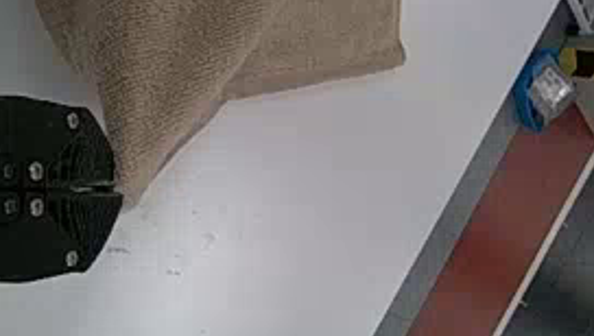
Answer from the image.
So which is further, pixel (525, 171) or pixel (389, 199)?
Pixel (525, 171).
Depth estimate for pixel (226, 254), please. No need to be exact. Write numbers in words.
Thirty-seven centimetres.
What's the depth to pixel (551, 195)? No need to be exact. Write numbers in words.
Two hundred fifty-six centimetres.
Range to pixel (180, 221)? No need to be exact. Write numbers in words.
Thirty-four centimetres.
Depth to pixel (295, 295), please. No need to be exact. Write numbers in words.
Forty-two centimetres.
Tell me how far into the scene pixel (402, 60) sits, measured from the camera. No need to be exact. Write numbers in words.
Forty-one centimetres.
